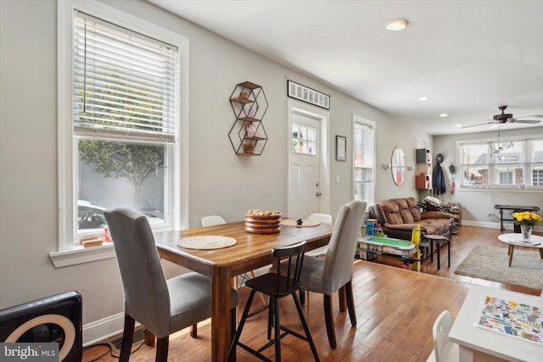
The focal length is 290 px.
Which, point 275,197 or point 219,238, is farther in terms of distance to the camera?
point 275,197

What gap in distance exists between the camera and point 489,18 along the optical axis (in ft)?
8.15

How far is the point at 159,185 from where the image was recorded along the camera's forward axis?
2.51 meters

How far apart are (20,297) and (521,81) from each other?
5.88 m

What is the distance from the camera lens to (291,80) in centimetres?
375

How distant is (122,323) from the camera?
217 centimetres

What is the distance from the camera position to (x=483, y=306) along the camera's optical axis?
1257 millimetres

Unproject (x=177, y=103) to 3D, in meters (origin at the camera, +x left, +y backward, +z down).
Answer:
(0.82, -2.54, -0.68)

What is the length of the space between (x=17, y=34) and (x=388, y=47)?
313cm

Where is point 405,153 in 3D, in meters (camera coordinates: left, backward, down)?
(-3.28, -7.06, -0.66)

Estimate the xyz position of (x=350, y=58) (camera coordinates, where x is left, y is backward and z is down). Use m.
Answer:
(-0.92, -3.36, -1.43)

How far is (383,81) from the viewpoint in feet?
13.6

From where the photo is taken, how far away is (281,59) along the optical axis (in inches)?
135

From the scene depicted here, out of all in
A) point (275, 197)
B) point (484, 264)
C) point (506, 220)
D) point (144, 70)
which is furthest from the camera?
point (506, 220)

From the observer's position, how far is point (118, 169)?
2.26 m

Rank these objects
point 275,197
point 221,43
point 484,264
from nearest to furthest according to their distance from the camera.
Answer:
point 221,43 < point 275,197 < point 484,264

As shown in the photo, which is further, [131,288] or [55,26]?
[55,26]

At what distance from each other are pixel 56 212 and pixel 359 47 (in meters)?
3.10

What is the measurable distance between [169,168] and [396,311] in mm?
2359

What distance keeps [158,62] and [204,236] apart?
5.06 ft

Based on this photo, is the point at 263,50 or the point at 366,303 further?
the point at 263,50

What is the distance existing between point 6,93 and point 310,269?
7.22 ft

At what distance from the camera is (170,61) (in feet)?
8.25
